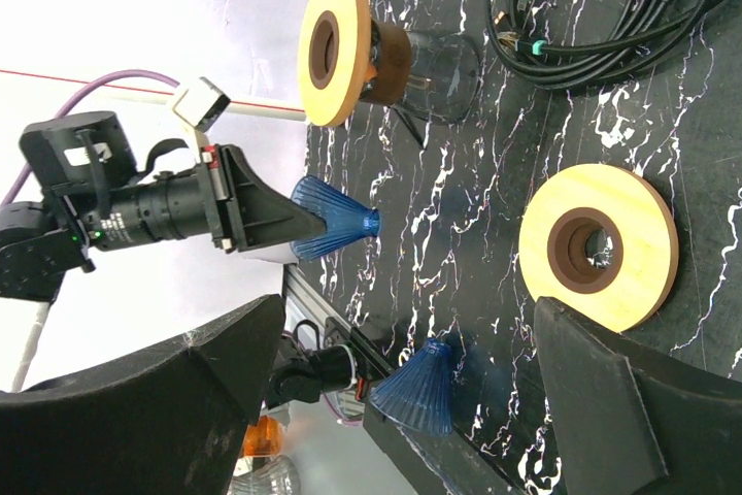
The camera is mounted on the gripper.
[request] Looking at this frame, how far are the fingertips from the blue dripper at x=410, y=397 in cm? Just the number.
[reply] 31.5
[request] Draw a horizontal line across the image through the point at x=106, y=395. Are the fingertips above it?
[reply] yes
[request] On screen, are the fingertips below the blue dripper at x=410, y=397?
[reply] no
